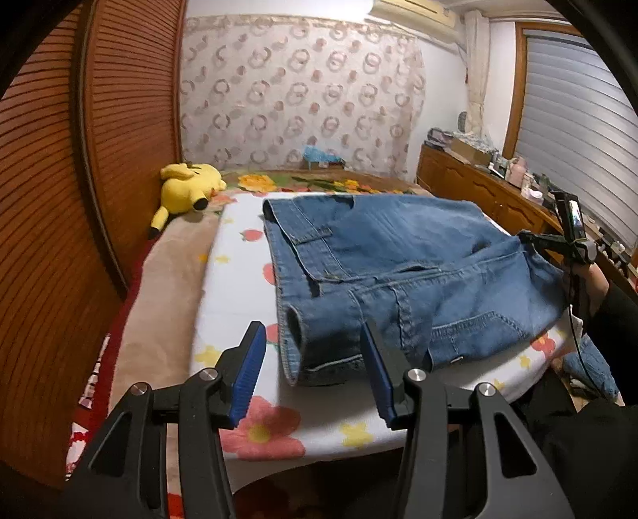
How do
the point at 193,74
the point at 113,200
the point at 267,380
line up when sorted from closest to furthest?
the point at 267,380 → the point at 113,200 → the point at 193,74

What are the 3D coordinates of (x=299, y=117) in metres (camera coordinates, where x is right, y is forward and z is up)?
(-0.111, 1.824, 1.274)

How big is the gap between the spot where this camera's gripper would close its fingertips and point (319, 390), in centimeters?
7.8

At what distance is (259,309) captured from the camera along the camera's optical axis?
240mm

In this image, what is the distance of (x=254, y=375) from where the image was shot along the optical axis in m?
0.091

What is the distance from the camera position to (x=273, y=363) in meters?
0.195

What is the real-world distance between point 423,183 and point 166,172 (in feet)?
7.257

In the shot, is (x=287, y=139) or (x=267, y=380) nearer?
(x=267, y=380)

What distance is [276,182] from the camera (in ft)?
4.187

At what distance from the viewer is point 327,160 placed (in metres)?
1.963

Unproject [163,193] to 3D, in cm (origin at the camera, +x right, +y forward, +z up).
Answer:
(-59.1, 82.4, 29.3)

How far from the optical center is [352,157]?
6.865 feet

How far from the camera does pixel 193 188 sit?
826 millimetres

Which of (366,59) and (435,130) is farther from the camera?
(435,130)

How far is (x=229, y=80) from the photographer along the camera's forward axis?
1.510 meters

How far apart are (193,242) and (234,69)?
5.746 feet

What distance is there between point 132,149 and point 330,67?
1787mm

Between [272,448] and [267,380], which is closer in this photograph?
[272,448]

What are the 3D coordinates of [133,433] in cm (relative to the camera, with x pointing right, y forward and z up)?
(-5.0, 4.4, -4.7)

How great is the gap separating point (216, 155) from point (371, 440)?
7.331 feet

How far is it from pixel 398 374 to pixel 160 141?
1145 mm

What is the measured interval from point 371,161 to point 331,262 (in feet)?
7.070

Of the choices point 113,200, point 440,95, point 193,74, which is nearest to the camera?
point 113,200

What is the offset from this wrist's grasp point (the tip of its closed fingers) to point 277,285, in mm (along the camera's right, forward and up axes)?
(-37, 131, 16)

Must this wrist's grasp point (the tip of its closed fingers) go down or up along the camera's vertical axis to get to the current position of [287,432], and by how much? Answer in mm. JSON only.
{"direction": "down", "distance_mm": 83}

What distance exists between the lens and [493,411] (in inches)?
2.04

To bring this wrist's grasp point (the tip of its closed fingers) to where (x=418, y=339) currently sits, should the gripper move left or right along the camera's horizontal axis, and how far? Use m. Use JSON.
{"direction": "right", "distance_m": 0.079}
